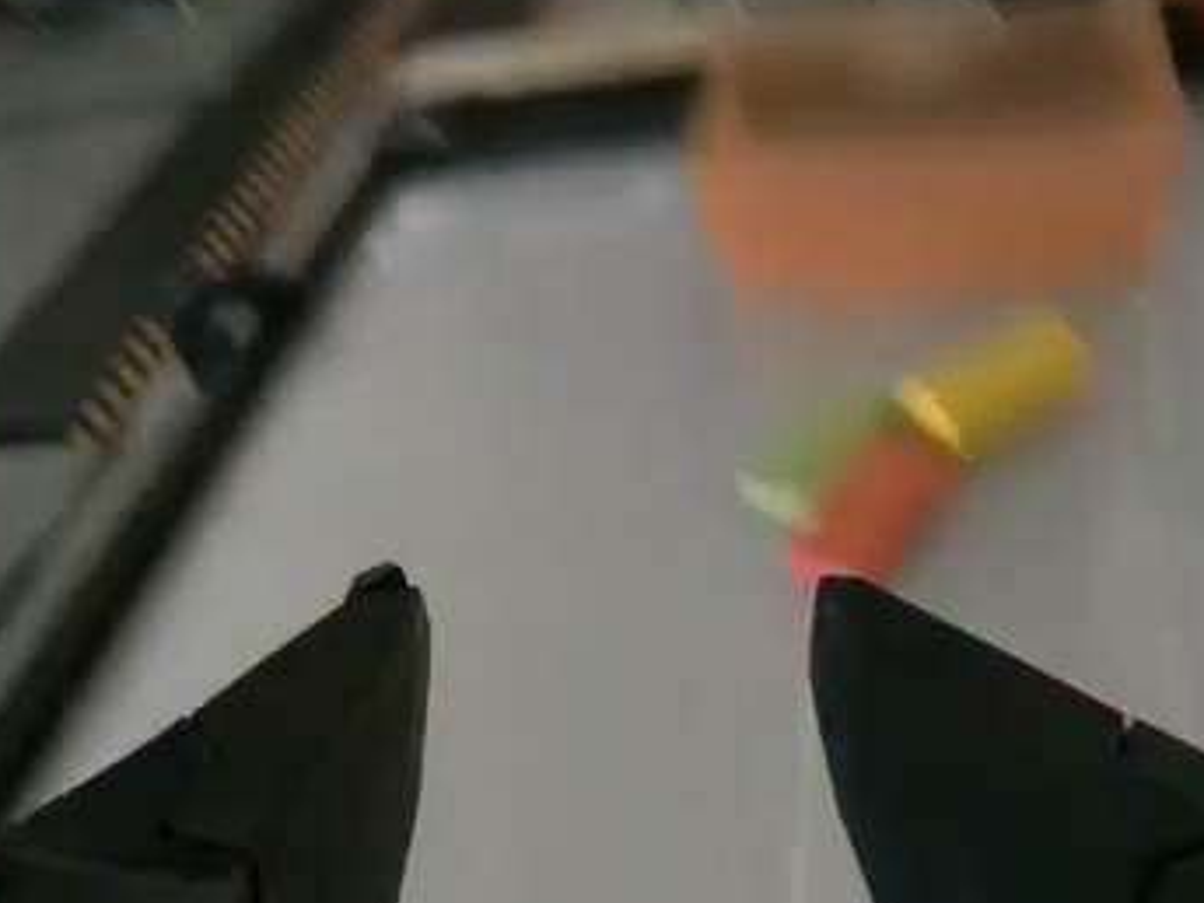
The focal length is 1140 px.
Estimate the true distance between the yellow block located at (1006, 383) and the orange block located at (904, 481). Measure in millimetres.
Around 54 millimetres, point to point.

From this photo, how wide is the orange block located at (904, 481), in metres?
Best guess: 0.029 metres.

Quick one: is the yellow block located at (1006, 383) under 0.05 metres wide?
yes

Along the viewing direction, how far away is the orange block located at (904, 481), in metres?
The camera is 0.380 metres from the orange block located at (904, 481).

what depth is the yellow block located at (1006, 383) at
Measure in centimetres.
Its depth is about 39.5 centimetres.

